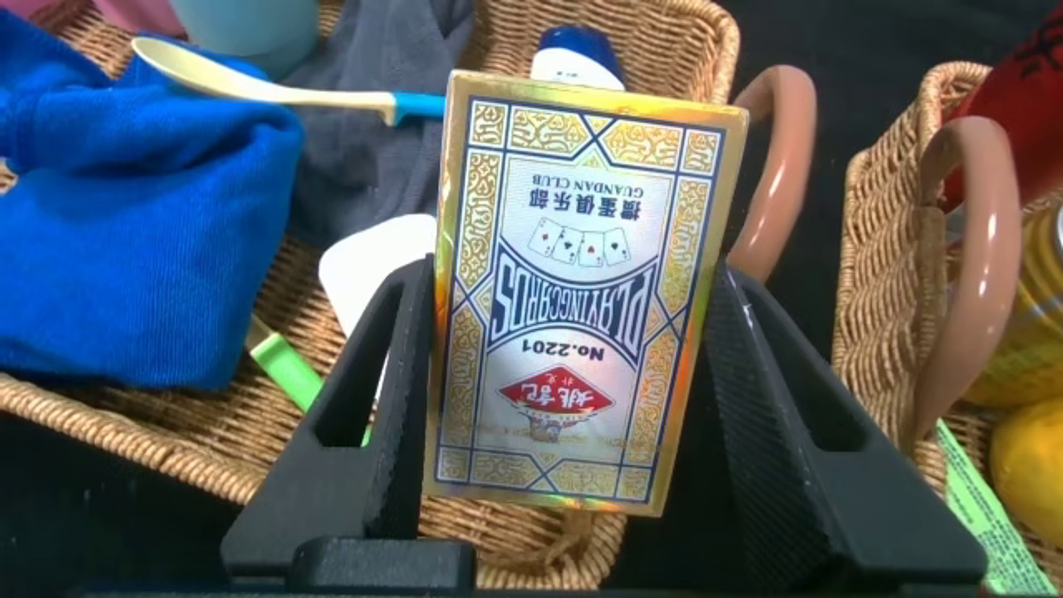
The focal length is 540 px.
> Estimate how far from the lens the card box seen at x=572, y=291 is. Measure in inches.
The card box seen at x=572, y=291 sits about 4.9 inches away.
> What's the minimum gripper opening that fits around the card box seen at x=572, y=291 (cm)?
6.2 centimeters
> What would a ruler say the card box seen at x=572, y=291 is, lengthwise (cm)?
10.0 centimeters, roughly.
